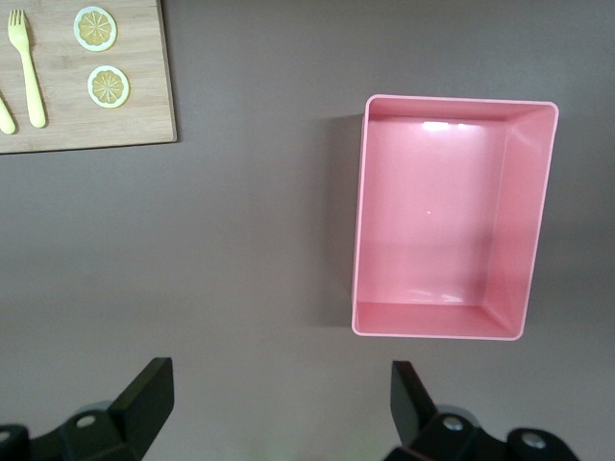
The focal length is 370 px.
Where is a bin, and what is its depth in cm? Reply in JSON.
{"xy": [528, 231], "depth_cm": 51.1}
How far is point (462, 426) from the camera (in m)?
0.10
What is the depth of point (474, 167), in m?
0.57
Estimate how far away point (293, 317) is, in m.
0.62
